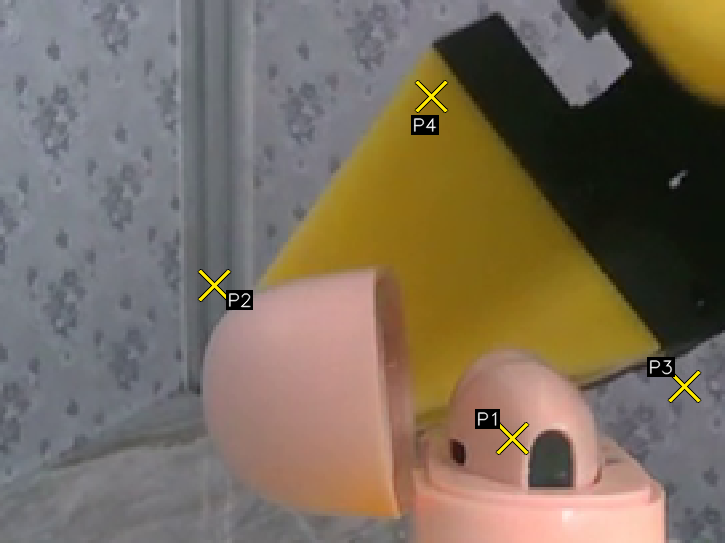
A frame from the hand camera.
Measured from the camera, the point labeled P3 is 27.7 inches away.
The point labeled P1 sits 3.1 inches from the camera.
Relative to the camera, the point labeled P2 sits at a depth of 34.5 inches.
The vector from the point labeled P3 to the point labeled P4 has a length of 23.7 inches.
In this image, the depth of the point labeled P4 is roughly 6.0 inches.
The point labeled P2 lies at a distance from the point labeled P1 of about 31.8 inches.
